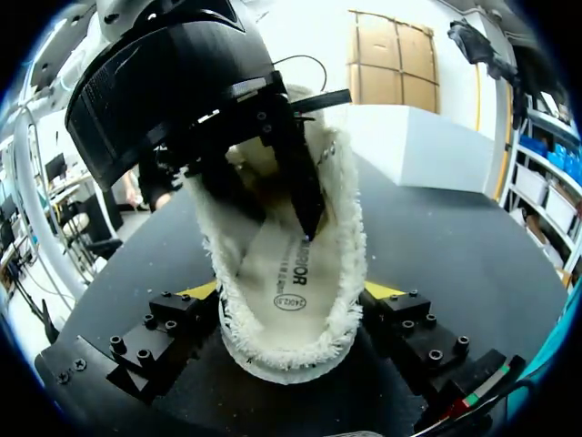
Prompt: I'm trying to figure out if the insole located at (x=285, y=274) or point (x=345, y=273) is closer to the camera. Which?
Response: point (x=345, y=273)

Prompt: What's the length of the vector from point (x=429, y=253) to point (x=392, y=90)? Give it in centimetres. A rough figure will do. Leave out the unit.
Response: 143

Prompt: If you measured from the camera, how much farther would point (x=429, y=253) be than point (x=426, y=308)? Give it in centimetres. A rough figure will do. Leave out the unit.
Response: 9

Prompt: From the camera, how far is point (x=392, y=90)? Give it in centimetres. A rough figure will do. Leave out the unit.
Response: 104

Prompt: please estimate depth for point (x=434, y=147)
Give it in centimetres. A rough figure will do. Leave out the unit.
Response: 26

Prompt: distance point (x=434, y=147) and the insole located at (x=285, y=274)
Give it in centimetres. A rough figure will do. Leave out the unit.
Response: 34

